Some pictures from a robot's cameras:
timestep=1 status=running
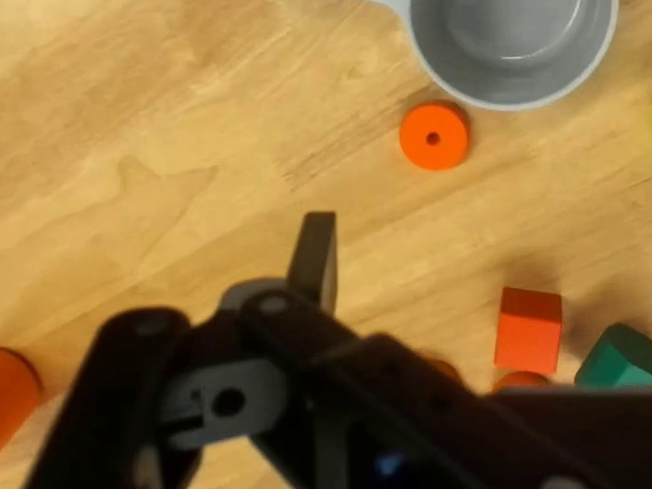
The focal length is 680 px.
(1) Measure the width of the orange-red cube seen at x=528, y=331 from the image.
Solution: 3.3 cm
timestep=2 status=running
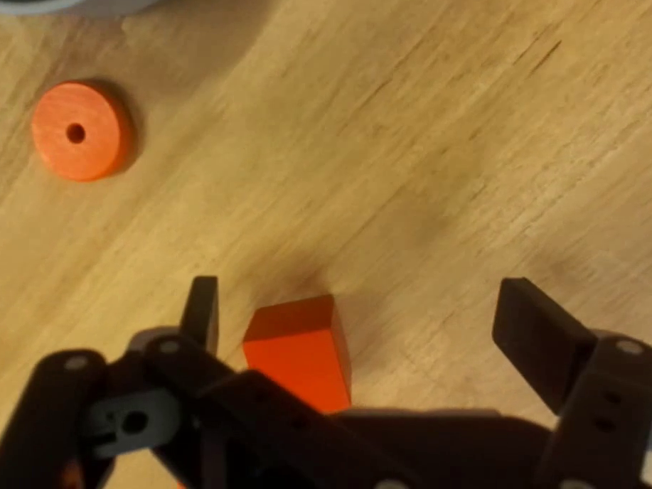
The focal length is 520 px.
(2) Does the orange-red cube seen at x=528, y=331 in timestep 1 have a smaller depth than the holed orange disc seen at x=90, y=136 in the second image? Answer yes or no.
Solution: no
